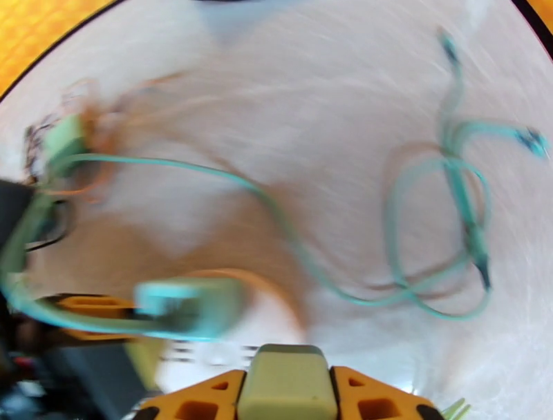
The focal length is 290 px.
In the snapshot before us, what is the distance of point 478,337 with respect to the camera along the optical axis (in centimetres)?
15.9

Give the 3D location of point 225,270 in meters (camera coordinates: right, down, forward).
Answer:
(-0.040, 0.029, 0.188)

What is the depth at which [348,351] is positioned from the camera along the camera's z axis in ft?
0.565

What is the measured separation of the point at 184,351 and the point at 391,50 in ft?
0.872

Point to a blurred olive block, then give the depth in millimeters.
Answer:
(283,394), 63 millimeters

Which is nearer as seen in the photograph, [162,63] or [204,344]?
[204,344]

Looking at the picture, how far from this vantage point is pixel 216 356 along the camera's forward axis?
15.4 cm

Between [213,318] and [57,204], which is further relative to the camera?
[57,204]

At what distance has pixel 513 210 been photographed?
0.165 metres

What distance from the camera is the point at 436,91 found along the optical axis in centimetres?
18.2

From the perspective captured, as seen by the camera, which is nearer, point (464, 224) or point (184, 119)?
point (464, 224)

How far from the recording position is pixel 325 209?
0.184 m

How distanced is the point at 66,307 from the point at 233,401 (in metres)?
0.132

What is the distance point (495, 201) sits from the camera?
0.551 ft

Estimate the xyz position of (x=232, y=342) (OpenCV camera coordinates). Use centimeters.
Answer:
(-3.0, 6.6, 15.4)

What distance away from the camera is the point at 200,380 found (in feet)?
0.504

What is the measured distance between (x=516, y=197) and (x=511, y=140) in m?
0.048

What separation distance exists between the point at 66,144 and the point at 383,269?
27.0cm
